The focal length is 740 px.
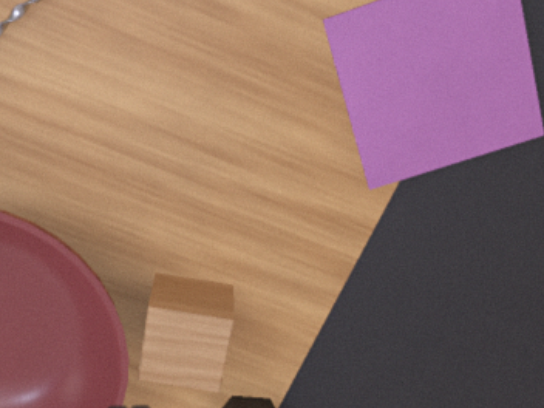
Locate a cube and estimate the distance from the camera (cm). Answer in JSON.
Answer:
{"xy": [187, 333], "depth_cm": 30.2}

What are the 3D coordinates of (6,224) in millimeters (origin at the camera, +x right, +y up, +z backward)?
(-110, -8, -301)

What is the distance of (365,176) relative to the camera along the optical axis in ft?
1.057

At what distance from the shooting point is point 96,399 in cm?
32.4

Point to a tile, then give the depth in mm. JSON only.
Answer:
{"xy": [436, 73], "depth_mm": 307}

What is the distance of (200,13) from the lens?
29.6 cm

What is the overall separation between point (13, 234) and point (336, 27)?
15.7 centimetres

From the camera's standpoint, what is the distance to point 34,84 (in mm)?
301

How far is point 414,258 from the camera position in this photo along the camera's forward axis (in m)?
0.337

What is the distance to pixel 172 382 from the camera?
0.309 meters

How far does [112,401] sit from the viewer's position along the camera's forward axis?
0.312 m

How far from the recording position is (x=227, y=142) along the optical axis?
31.4 centimetres

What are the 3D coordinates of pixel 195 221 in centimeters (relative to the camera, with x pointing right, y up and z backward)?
(-3.3, -0.8, -32.4)
